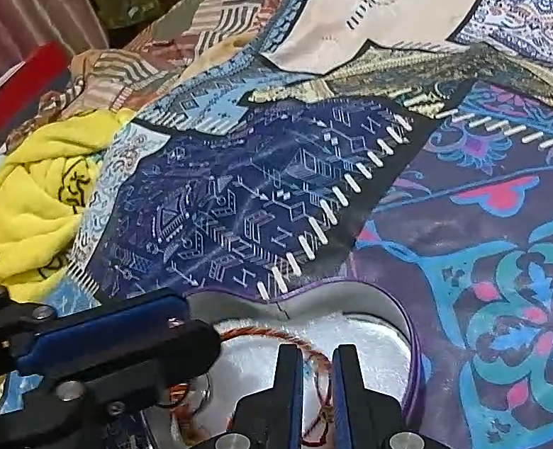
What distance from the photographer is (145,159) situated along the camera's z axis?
0.33 meters

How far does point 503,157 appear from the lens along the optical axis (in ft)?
0.62

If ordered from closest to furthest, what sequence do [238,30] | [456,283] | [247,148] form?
[456,283], [247,148], [238,30]

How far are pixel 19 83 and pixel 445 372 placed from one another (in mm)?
1191

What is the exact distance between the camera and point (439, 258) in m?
0.17

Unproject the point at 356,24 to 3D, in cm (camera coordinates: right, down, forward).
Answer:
(8.0, -21.2, 42.3)

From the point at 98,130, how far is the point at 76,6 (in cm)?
140.8

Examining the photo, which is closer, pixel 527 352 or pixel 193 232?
pixel 527 352

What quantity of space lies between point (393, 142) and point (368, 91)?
1.99 inches

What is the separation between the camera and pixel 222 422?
5.51 inches

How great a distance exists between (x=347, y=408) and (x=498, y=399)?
0.08 meters

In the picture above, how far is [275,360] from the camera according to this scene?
0.492 ft

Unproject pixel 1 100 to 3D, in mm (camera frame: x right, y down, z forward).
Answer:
(-718, -330, 947)

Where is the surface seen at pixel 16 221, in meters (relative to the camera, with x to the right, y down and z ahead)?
(-0.278, -0.007, 0.410)

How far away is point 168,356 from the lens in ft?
0.39

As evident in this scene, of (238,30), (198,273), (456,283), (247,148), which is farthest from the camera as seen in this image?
(238,30)

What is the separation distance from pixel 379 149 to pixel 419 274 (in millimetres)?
75

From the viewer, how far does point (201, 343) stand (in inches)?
4.95

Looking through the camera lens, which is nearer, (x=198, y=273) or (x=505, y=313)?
(x=505, y=313)

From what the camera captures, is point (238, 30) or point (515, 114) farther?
point (238, 30)

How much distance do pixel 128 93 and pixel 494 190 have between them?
2.318 ft

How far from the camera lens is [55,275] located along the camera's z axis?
390 millimetres

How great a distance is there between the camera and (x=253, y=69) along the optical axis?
1.368 feet
